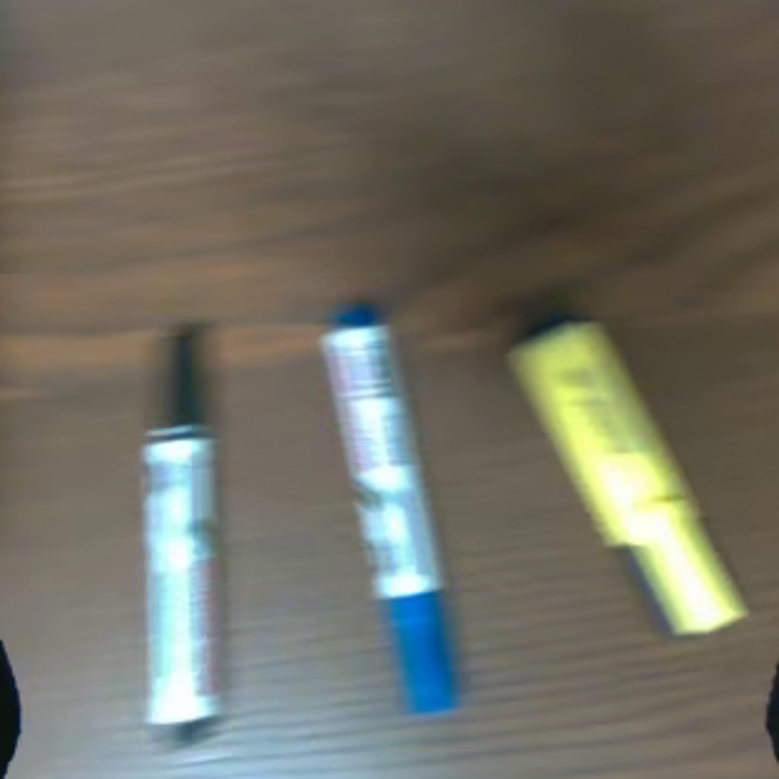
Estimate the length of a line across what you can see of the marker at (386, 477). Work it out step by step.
Real size ~ 14.1 cm
Edges: (351, 310), (436, 711)
Size in pixels = sqrt((436 - 351)**2 + (711 - 310)**2) = 410 px
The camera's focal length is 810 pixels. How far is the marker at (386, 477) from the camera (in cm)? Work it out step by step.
Depth = focal length * real size / size in pixels = 810 * 14.1 / 410 = 27.9 cm
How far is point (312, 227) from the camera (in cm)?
30.6
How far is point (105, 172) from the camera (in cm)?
31.6
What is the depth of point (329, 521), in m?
0.29
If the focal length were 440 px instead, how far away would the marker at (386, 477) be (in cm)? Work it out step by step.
Depth = focal length * real size / size in pixels = 440 * 14.1 / 410 = 15.1 cm
